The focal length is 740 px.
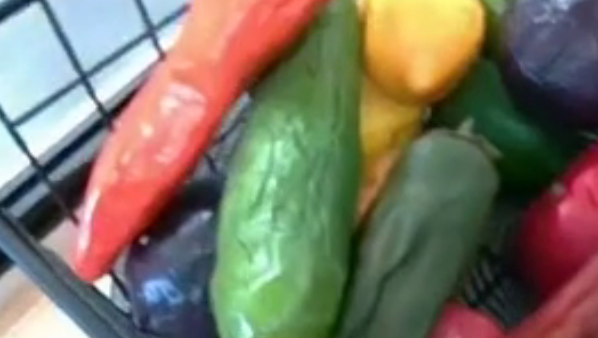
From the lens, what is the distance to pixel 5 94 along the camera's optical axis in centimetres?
154.5

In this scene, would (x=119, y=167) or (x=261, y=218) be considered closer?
(x=261, y=218)

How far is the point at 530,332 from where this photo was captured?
0.19 meters

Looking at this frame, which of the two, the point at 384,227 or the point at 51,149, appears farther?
the point at 51,149

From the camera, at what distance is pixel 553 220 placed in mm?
248

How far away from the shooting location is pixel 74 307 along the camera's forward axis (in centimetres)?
16.9

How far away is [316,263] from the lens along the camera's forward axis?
0.683 feet

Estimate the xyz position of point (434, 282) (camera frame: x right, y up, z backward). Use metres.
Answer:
(0.041, -0.033, -0.214)

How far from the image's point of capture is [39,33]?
164.4 cm

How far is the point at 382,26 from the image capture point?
0.28 m

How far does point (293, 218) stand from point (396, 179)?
3.7 centimetres

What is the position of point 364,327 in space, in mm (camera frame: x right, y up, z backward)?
(19, -46, -209)

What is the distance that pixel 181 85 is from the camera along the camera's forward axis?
24.5 cm

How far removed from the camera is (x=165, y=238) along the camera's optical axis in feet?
0.86

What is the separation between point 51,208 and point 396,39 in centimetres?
16.3

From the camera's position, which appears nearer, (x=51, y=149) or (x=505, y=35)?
(x=505, y=35)

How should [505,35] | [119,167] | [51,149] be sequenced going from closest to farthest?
[119,167]
[505,35]
[51,149]

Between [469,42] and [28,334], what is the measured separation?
207 millimetres

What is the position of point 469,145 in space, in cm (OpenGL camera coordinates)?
(5.5, 0.8, -23.4)

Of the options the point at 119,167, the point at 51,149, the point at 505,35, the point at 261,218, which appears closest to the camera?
the point at 261,218

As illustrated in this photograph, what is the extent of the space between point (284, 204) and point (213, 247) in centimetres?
4.7

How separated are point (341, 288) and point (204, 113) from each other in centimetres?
7.3

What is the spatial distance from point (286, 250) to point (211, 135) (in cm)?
5.6
